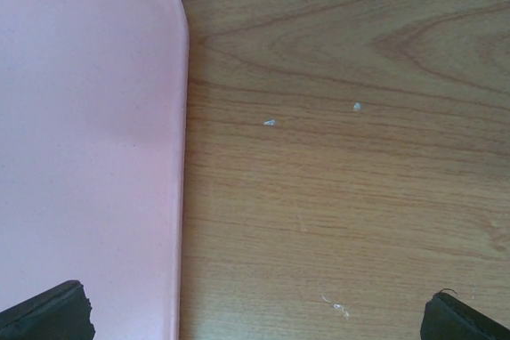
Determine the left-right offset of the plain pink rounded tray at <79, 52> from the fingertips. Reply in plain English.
Laterally, the plain pink rounded tray at <79, 52> lies away from the gripper tips by 0.078 metres to the left.
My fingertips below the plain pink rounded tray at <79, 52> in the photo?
Yes.
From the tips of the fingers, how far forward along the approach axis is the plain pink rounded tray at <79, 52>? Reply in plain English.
Ignoring sideways offset, the plain pink rounded tray at <79, 52> is ahead of the fingertips along the gripper's pointing direction by 0.087 metres.
